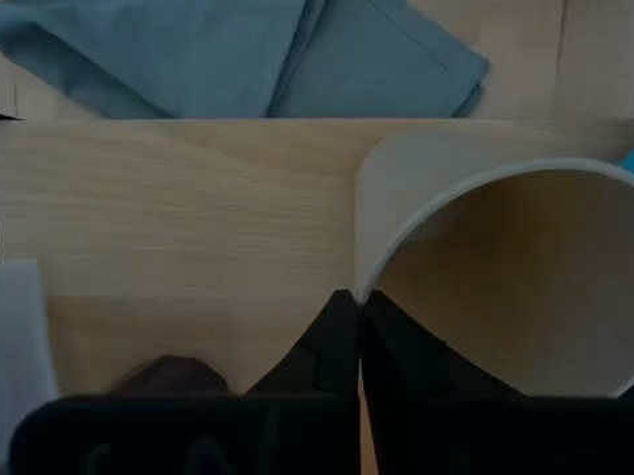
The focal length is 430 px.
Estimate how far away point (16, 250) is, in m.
0.20
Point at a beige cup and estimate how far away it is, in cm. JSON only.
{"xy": [526, 251], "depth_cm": 15.1}
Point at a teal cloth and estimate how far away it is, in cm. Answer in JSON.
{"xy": [147, 58], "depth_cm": 22.2}
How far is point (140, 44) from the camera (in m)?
0.22
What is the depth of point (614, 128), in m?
0.21
